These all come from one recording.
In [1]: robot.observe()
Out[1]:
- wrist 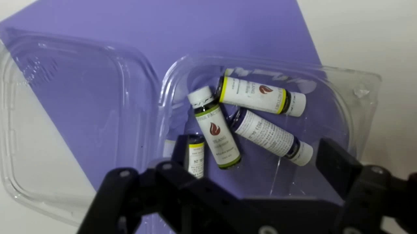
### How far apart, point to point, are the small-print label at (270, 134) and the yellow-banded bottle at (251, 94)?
approximately 4.0 centimetres

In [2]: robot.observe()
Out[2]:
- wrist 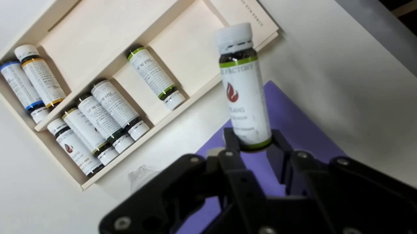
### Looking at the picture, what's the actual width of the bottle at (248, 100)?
approximately 2.3 centimetres

